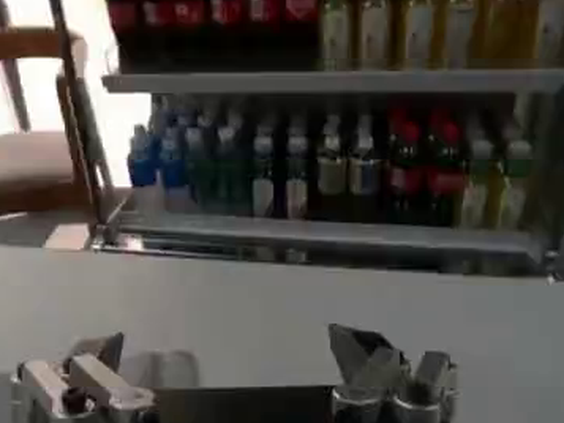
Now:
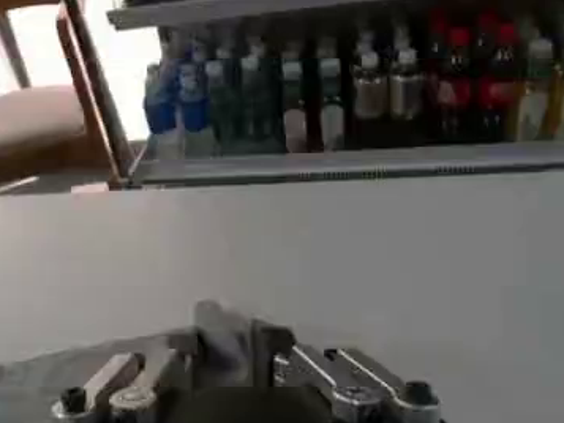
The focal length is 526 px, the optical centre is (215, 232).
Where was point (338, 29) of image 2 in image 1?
[309, 111]
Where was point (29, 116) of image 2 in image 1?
[23, 159]
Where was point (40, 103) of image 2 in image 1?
[34, 149]
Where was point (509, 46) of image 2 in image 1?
[455, 144]
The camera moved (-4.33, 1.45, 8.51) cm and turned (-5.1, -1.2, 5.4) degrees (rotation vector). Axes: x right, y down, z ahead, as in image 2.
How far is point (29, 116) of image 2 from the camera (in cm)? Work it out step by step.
Same point in image 1: (23, 159)
Lens distortion: small
Corrected for the turn = (23, 159) rotated by (5.1, 1.2, -5.4) degrees = (24, 130)
Shift in y = 130 - 116 = 14 px
Pixels from centre = 130 - 232 = -102 px
Depth = (focal length * move down - pixels from centre * move ahead) / shift = (526 * 1.45 - (-102) * 8.51) / 14 = (762.7 - (-868.02)) / 14 = 1630.72 / 14 = 116.5 cm
